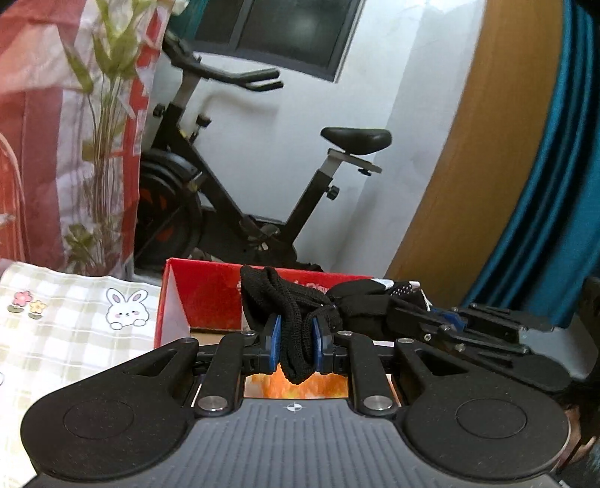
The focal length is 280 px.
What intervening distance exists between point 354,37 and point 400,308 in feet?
4.108

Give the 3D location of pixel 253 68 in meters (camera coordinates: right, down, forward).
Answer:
(-0.183, -0.804, 1.012)

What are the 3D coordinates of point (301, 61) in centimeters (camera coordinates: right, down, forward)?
(2.9, -91.4, 110.5)

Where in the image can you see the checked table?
(56, 330)

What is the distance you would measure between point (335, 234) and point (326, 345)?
4.334ft

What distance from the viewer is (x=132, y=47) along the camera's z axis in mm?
488

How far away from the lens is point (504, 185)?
637mm

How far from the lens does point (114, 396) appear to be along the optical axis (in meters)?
0.054

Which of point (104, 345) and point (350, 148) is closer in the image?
point (104, 345)

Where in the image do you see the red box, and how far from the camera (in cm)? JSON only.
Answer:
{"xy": [203, 300], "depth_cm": 36.1}

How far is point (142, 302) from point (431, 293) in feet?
2.644

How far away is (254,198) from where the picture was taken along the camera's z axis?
1.288 m

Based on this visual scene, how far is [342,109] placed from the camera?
1.114 meters

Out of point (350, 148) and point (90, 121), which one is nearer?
point (90, 121)

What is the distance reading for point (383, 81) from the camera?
104.0cm

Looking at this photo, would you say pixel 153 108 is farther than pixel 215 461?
Yes

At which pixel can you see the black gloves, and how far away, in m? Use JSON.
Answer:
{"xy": [296, 319], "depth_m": 0.139}

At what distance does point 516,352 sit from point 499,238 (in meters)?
0.785

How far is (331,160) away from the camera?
3.107 ft

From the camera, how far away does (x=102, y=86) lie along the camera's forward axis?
0.458 m
